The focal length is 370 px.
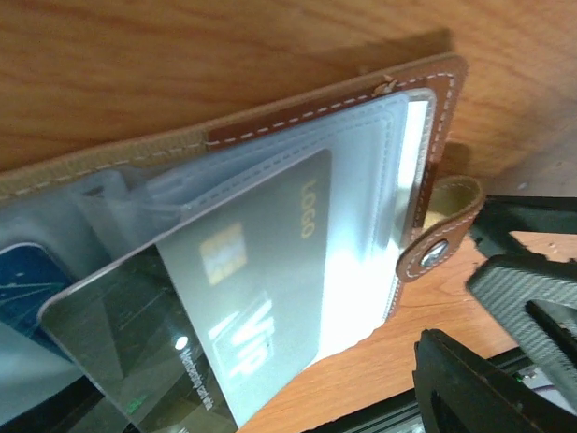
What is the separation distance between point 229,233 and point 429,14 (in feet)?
0.190

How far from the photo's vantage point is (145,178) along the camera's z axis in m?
0.063

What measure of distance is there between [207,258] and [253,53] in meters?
0.036

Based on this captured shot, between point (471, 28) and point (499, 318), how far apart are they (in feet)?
0.267

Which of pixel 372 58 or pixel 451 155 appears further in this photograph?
pixel 451 155

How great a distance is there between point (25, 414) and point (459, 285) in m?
0.176

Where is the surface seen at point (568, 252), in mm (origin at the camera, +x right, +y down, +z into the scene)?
(175, 23, 227)

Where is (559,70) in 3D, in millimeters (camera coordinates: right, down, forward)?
(76, -41, 102)

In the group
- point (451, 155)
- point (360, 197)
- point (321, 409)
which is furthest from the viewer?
point (321, 409)

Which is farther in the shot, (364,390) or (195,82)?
(364,390)

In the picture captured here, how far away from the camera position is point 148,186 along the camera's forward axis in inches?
2.45

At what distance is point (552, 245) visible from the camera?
0.203 metres

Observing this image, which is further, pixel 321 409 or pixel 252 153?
pixel 321 409

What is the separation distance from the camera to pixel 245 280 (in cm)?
7.5

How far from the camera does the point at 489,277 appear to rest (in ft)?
0.342

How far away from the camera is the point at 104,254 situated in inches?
2.55

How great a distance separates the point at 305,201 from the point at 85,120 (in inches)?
1.62

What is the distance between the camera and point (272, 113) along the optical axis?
0.066 meters

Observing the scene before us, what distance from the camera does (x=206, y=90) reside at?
0.204 ft

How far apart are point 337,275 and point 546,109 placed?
84mm

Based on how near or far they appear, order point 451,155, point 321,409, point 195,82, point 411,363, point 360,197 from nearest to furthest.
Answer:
point 195,82
point 360,197
point 451,155
point 321,409
point 411,363

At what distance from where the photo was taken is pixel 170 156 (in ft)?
0.209

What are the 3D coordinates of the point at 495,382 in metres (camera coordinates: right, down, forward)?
(0.036, 0.029, 0.064)
